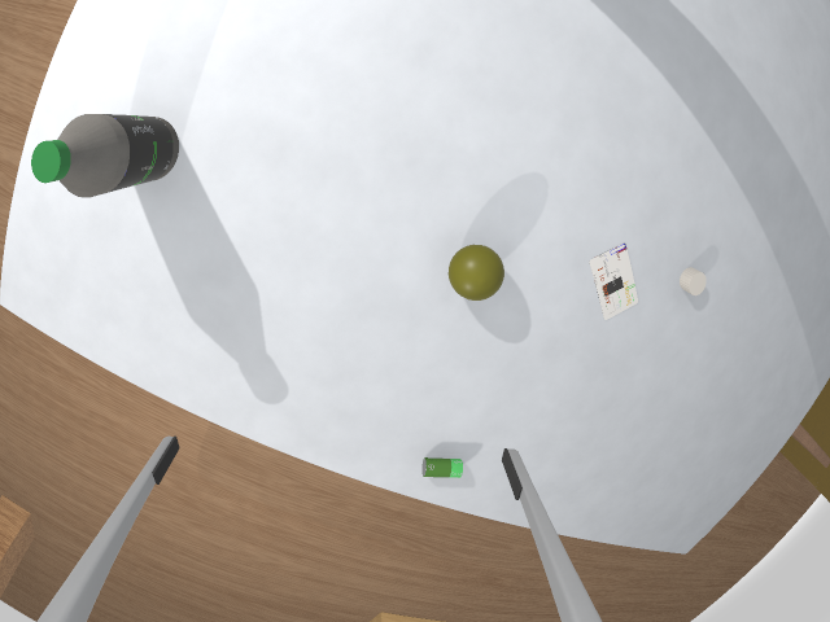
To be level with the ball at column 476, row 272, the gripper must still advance 27.3 centimetres.
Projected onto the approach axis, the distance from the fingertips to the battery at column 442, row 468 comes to 31.1 centimetres.
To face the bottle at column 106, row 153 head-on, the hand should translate 19.1 centimetres to the left and 10.7 centimetres up.
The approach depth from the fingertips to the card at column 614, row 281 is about 33.6 centimetres.
